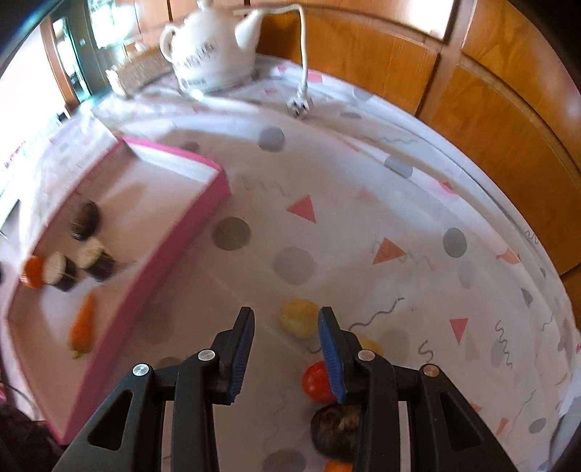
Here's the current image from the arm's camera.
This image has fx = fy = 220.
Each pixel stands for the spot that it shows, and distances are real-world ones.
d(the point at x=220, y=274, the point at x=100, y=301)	11.6 cm
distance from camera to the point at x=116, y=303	14.0 cm
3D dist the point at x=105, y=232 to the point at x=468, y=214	36.5 cm
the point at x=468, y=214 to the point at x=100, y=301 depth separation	2.7 cm
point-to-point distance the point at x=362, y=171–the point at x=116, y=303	25.0 cm
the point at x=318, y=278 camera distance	16.4 cm
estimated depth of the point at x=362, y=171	19.7 cm
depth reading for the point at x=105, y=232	16.9 cm
